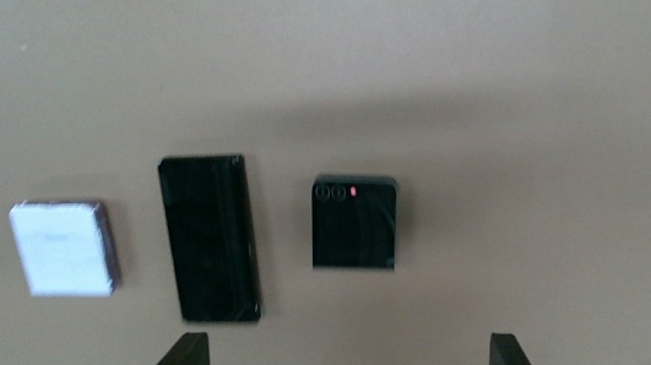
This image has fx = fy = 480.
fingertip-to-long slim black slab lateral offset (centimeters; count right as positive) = -13.9
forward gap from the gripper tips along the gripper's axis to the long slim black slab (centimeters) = 24.7
